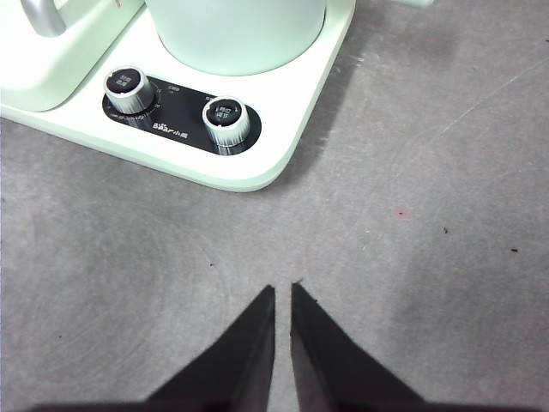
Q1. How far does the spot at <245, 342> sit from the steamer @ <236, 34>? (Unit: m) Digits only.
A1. 0.261

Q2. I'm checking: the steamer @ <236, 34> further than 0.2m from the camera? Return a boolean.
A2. true

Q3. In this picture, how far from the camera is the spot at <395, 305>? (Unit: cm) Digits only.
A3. 29.4

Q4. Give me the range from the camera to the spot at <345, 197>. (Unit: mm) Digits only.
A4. 336

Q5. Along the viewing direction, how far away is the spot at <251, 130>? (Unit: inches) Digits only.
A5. 11.8

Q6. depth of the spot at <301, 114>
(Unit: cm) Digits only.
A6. 30.8

